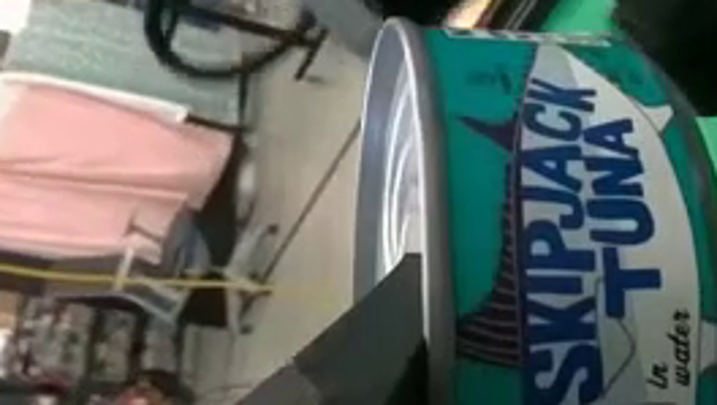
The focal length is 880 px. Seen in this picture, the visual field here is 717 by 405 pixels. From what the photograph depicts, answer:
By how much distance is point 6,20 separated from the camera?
5.630 m

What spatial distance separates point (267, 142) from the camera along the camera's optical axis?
5779mm

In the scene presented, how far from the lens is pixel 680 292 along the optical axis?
0.277ft

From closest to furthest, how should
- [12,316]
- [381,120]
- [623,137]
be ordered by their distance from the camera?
[623,137] → [381,120] → [12,316]

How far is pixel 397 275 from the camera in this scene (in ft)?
0.320

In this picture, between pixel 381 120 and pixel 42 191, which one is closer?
pixel 381 120

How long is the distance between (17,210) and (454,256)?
5.739 meters

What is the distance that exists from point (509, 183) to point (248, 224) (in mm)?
5708

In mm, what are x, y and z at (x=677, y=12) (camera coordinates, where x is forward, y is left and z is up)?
(197, -75, 45)

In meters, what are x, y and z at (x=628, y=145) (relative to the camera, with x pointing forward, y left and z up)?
(0.089, -0.028, 0.006)

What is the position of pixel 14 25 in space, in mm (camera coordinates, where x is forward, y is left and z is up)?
(5667, 2058, 1088)

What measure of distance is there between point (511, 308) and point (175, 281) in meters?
5.316

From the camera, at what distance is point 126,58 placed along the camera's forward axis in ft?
19.368

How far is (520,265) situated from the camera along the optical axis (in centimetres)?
8.3

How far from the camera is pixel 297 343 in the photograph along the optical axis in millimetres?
4346

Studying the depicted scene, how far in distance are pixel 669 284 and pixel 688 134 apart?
1.8 centimetres

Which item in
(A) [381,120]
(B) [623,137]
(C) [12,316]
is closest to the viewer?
(B) [623,137]

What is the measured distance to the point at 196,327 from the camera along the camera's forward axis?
217.69 inches

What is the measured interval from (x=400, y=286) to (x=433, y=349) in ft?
0.039

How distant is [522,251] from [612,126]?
0.019 metres

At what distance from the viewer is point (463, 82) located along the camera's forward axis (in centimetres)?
9.2

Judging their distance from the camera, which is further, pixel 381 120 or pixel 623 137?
pixel 381 120

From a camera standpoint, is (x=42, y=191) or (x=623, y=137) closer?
(x=623, y=137)
